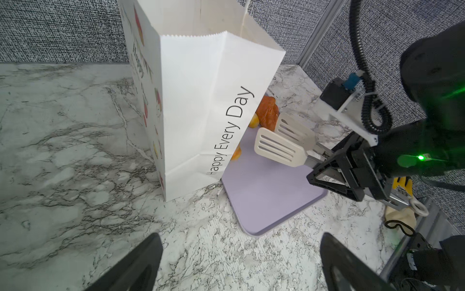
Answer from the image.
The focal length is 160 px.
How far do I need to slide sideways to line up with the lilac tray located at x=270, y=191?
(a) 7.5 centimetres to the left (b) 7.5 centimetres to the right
b
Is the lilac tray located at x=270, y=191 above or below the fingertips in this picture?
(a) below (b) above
b
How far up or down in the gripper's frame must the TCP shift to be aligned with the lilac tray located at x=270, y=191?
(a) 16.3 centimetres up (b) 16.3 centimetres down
b
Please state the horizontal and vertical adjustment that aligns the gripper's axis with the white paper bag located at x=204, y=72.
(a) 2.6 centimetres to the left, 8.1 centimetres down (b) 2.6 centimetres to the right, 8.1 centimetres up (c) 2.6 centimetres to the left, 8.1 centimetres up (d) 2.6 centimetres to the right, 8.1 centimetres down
c
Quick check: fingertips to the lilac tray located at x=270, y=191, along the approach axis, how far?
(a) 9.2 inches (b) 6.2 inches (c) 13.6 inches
a
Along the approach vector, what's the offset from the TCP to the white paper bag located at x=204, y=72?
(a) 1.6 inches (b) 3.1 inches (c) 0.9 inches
b
